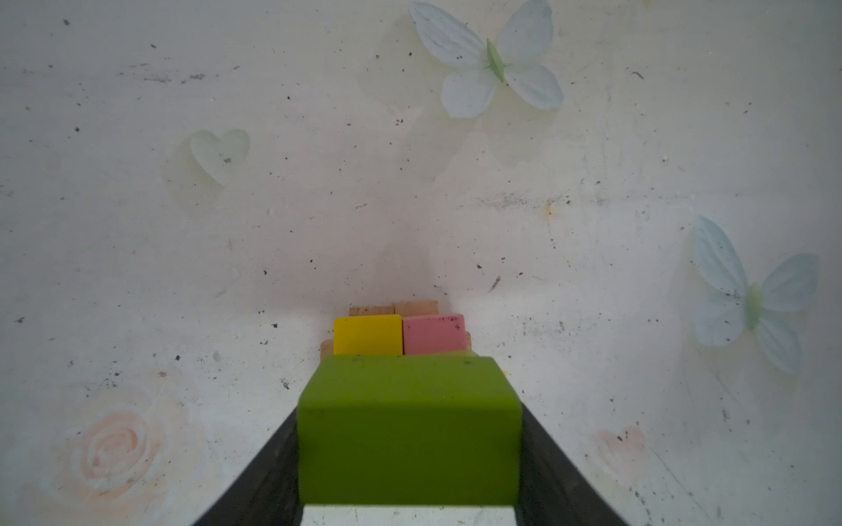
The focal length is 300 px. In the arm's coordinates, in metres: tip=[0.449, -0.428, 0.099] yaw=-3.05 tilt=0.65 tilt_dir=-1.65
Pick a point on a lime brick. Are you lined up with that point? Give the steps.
Lime brick: at (408, 437)
Where the gripper would land, going straight down: (408, 424)
Offset right in the image: about -0.002 m
Offset up in the image: about 0.002 m
Image right, in the arm's axes = (cos(yaw), sin(yaw)) = (cos(-3.05), sin(-3.05)) = (-0.996, -0.091)
Image up, in the arm's axes = (-sin(yaw), cos(yaw)) = (0.091, -0.996)
Move = offset right * image right + offset up * image up = -0.002 * (-0.996, -0.091) + 0.002 * (0.091, -0.996) = (0.002, -0.002) m
New position = tip + move = (0.449, -0.428) + (0.002, -0.002) = (0.451, -0.430) m
Length of the move = sqrt(0.002^2 + (-0.002)^2) = 0.003 m
Lined up (within 0.02 m)? 0.003 < 0.02, so yes
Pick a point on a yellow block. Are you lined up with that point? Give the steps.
Yellow block: at (369, 334)
Where the gripper would land, going straight down: (408, 424)
Offset right in the image: about -0.013 m
Offset up in the image: about 0.024 m
Image right, in the arm's axes = (cos(yaw), sin(yaw)) = (cos(-3.05), sin(-3.05)) = (-0.996, -0.091)
Image up, in the arm's axes = (-sin(yaw), cos(yaw)) = (0.091, -0.996)
Move = offset right * image right + offset up * image up = -0.013 * (-0.996, -0.091) + 0.024 * (0.091, -0.996) = (0.015, -0.023) m
New position = tip + move = (0.449, -0.428) + (0.015, -0.023) = (0.464, -0.451) m
Length of the move = sqrt(0.015^2 + (-0.023)^2) = 0.027 m
Lined up (within 0.02 m)? 0.027 >= 0.02, so no
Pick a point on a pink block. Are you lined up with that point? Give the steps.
Pink block: at (435, 334)
Where the gripper would land, going straight down: (408, 424)
Offset right in the image: about 0.016 m
Offset up in the image: about 0.024 m
Image right, in the arm's axes = (cos(yaw), sin(yaw)) = (cos(-3.05), sin(-3.05)) = (-0.996, -0.091)
Image up, in the arm's axes = (-sin(yaw), cos(yaw)) = (0.091, -0.996)
Move = offset right * image right + offset up * image up = 0.016 * (-0.996, -0.091) + 0.024 * (0.091, -0.996) = (-0.014, -0.025) m
New position = tip + move = (0.449, -0.428) + (-0.014, -0.025) = (0.435, -0.453) m
Length of the move = sqrt((-0.014)^2 + (-0.025)^2) = 0.029 m
Lined up (within 0.02 m)? 0.029 >= 0.02, so no
